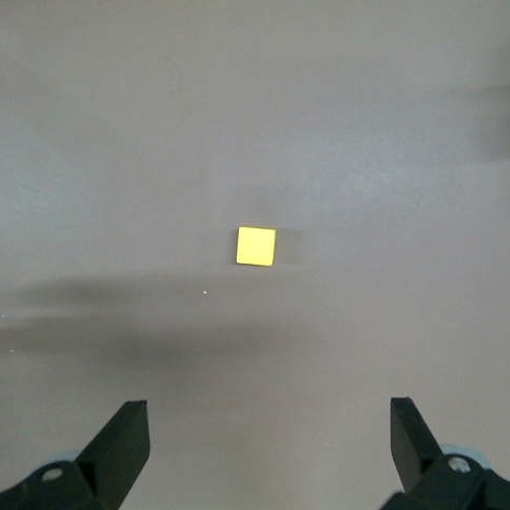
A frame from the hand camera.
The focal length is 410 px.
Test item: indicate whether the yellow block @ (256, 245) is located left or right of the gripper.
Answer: Left
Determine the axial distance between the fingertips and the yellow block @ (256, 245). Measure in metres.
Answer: 0.39 metres
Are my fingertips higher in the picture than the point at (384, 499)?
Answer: Yes
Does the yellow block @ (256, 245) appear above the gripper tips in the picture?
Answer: Yes
